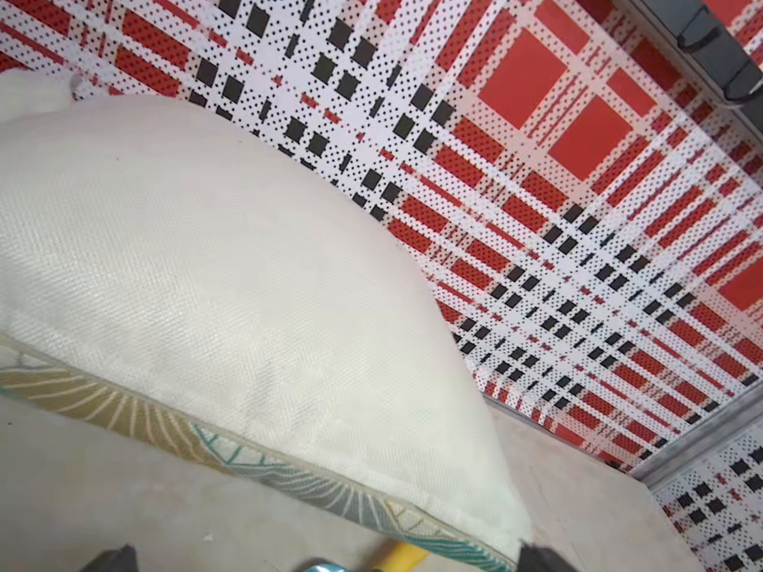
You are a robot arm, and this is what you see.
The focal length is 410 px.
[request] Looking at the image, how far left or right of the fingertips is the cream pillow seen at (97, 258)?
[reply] 10.1 cm to the left
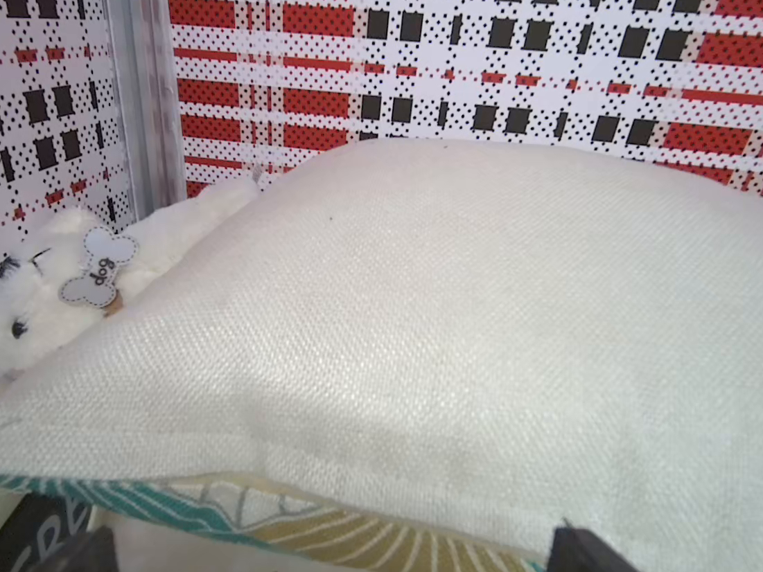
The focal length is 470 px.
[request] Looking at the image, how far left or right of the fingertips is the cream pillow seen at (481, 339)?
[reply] 5.1 cm to the right
